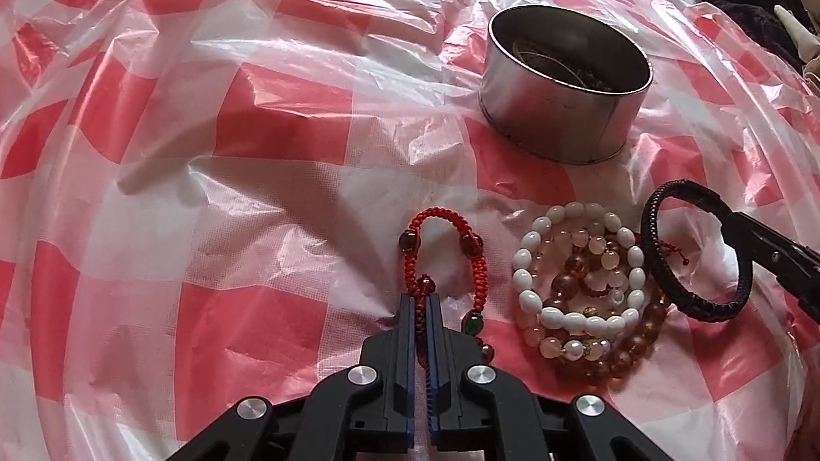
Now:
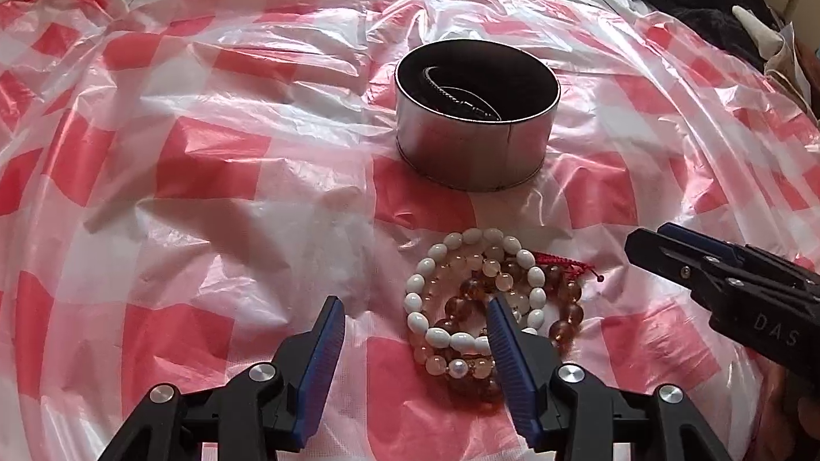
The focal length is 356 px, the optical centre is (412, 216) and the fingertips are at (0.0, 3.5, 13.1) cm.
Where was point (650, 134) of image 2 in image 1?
[715, 123]
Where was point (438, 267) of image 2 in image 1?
[542, 242]
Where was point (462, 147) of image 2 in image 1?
[564, 116]
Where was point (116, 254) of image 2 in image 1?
[163, 220]
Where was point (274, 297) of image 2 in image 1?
[370, 276]
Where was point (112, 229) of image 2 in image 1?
[157, 191]
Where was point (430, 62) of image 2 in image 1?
[517, 26]
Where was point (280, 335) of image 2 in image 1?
[378, 322]
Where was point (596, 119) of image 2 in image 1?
[669, 101]
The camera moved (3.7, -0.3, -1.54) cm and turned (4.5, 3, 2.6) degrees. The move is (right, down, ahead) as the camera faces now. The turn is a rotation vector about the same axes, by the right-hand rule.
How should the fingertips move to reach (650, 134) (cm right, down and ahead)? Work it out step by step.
In image 1: (715, 123)
Lens distortion: too large to triangulate
Depth: about 23.2 cm
Right of the camera: about 19.0 cm
Down from the camera: about -6.6 cm
Offset = (right, down, depth) - fingertips = (19.0, -6.6, 23.2) - (0.0, 3.5, 13.1) = (19.0, -10.1, 10.1) cm
Between the fingers? no
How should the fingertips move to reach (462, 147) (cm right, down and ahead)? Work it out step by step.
In image 1: (564, 116)
Lens distortion: too large to triangulate
Depth: about 17.5 cm
Right of the camera = (x - centre x) * depth / focal length = (462 - 412) * 17.5 / 356 = 2.5 cm
Down from the camera = (y - centre y) * depth / focal length = (147 - 216) * 17.5 / 356 = -3.4 cm
Offset = (right, down, depth) - fingertips = (2.5, -3.4, 17.5) - (0.0, 3.5, 13.1) = (2.5, -6.9, 4.4) cm
Between the fingers? no
